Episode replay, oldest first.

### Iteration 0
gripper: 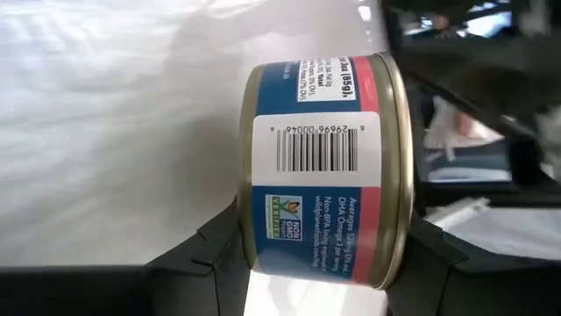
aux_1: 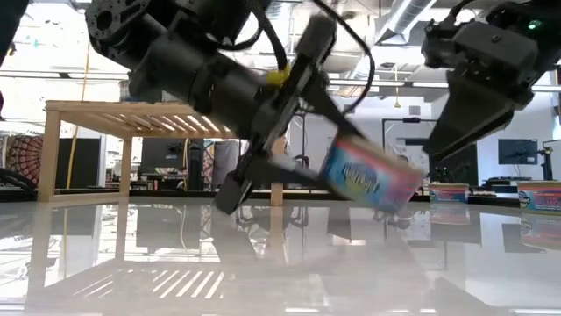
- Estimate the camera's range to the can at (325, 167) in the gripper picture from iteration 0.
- 7.3 centimetres

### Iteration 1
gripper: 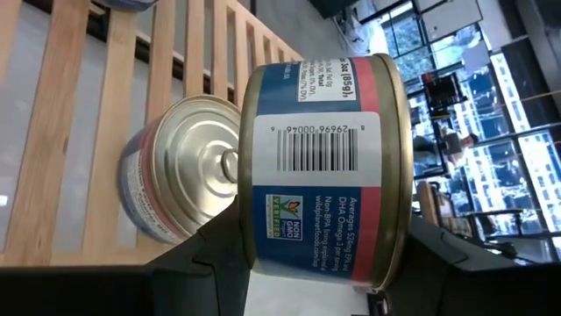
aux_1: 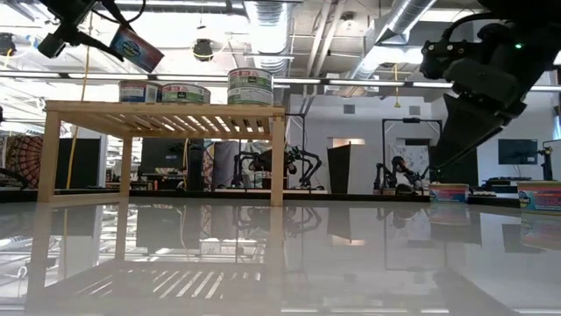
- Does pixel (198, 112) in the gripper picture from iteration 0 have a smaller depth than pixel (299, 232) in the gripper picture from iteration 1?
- no
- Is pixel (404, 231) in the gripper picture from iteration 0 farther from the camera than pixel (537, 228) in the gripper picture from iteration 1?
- no
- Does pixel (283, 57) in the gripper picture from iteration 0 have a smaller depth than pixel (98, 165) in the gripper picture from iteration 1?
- no
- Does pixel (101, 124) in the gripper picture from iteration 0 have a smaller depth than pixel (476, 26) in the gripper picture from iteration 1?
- yes
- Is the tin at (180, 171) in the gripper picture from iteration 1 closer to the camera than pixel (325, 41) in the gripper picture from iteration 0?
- yes
